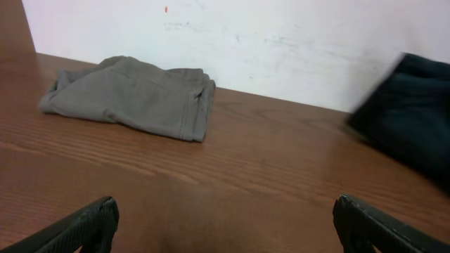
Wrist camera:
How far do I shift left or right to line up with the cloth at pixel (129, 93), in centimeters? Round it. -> left: 18
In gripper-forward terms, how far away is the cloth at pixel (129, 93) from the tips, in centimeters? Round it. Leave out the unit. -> 34
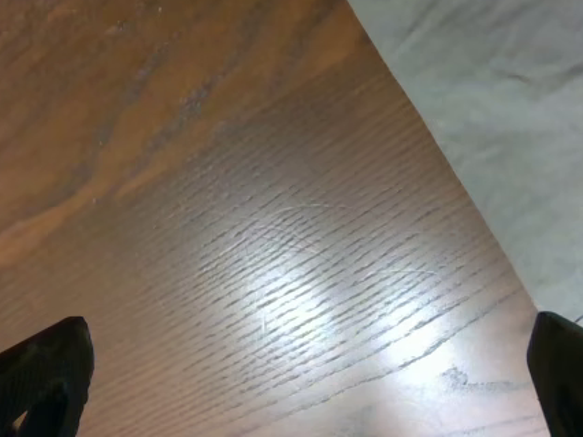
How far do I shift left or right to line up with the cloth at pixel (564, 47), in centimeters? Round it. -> right: 11
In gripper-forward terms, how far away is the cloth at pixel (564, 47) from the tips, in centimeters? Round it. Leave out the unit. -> 13
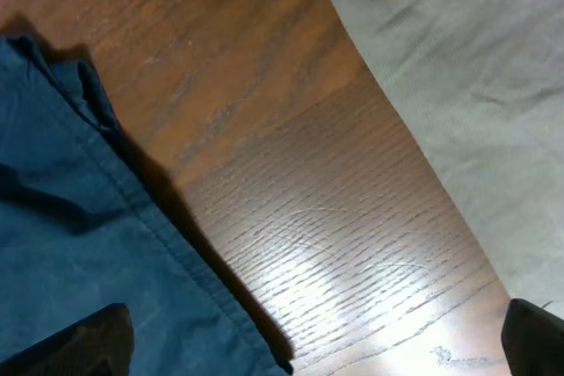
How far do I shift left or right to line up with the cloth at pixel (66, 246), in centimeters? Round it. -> left: 16
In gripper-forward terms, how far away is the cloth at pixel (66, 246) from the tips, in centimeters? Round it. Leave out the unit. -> 13
